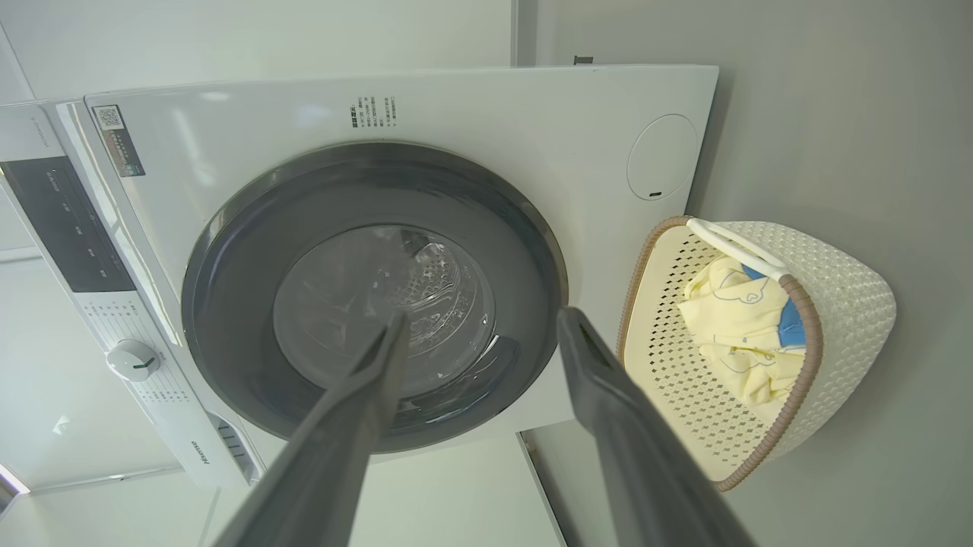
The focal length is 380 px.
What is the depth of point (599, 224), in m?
0.513
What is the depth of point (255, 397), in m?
0.486
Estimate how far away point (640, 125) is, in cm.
45.6
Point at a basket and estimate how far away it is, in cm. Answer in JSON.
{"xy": [839, 293], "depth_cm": 31.2}
